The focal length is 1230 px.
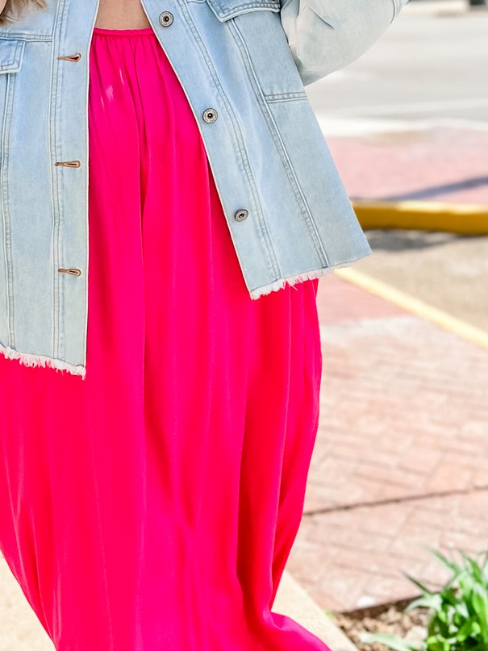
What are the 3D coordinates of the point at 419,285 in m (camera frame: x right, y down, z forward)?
(0.90, -0.21, 6.42)

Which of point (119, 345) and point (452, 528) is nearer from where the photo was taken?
point (119, 345)

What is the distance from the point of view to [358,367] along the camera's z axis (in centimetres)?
497

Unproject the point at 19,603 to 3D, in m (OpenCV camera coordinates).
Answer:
(-0.57, 0.70, 3.13)

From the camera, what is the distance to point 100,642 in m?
2.04

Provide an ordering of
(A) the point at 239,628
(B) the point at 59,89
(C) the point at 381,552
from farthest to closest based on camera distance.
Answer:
(C) the point at 381,552
(A) the point at 239,628
(B) the point at 59,89

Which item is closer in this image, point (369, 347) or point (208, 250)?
point (208, 250)

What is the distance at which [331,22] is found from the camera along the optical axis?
1932 mm

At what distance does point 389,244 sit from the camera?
7.30m

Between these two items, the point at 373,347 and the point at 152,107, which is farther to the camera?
the point at 373,347

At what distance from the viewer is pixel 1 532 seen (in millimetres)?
2168

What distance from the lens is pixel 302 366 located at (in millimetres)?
2154

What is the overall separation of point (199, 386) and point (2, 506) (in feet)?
1.37

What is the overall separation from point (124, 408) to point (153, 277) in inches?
8.4

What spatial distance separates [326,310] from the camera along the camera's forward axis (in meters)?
5.75

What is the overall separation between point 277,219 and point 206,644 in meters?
0.75

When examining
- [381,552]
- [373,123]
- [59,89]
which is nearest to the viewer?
[59,89]

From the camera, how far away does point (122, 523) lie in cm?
199

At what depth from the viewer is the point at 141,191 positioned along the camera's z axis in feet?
6.35

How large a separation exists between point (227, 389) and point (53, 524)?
37cm

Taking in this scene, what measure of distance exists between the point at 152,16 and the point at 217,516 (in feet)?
2.80

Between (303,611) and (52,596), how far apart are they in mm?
1131

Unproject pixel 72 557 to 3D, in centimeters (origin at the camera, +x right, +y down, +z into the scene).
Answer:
(-28, 38, 204)
